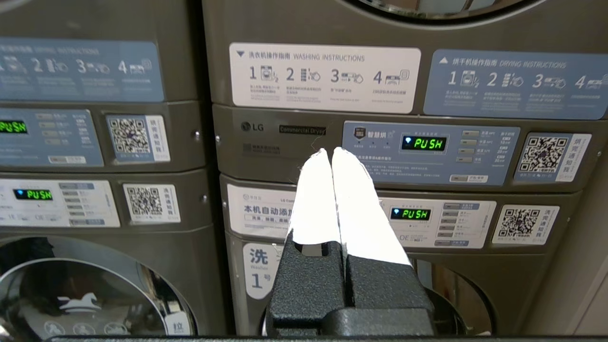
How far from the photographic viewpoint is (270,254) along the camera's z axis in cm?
61.3

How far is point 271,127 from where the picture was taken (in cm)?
50.6

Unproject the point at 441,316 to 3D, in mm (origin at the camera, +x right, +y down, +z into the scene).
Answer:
(305, 324, 689)

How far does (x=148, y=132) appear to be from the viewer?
0.542 m

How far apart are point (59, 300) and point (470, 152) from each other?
36.68 inches

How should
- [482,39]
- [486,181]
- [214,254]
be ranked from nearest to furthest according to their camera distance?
[482,39]
[486,181]
[214,254]

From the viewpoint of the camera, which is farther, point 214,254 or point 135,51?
point 214,254

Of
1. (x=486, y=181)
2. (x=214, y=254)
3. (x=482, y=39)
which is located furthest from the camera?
(x=214, y=254)

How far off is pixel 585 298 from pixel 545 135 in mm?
366

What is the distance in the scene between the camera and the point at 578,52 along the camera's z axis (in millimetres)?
440

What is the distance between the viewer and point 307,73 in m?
0.466

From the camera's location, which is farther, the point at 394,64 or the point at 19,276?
the point at 19,276

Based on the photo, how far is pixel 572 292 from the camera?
2.053ft

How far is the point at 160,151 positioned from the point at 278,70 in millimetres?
264

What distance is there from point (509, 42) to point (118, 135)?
63.6 cm

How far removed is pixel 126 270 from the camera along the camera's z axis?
67.1cm

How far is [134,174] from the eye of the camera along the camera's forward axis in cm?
57.4

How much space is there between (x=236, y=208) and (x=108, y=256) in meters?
0.318

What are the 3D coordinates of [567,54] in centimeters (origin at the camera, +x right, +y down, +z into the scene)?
(37.6, -16.7, 44.0)

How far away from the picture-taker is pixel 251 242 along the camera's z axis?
0.607 m

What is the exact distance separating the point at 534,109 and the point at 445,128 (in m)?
0.137

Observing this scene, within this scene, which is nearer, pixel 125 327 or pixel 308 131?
pixel 308 131

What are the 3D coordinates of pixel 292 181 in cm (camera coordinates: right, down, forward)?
(-2.1, 1.8, 54.2)
